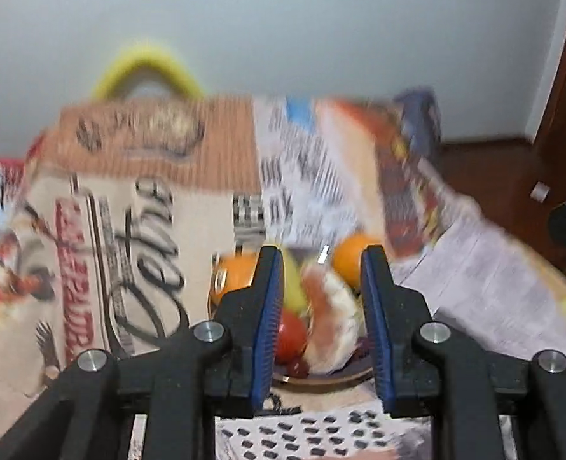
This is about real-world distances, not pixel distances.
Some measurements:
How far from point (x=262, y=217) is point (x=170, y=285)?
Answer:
16.8 centimeters
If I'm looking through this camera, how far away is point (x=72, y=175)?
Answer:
50.1 centimeters
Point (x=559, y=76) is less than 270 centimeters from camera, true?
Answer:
yes
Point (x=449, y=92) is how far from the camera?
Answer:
166.7 centimeters
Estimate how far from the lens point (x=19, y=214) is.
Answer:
39.6 centimeters
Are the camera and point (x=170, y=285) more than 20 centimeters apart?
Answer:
yes
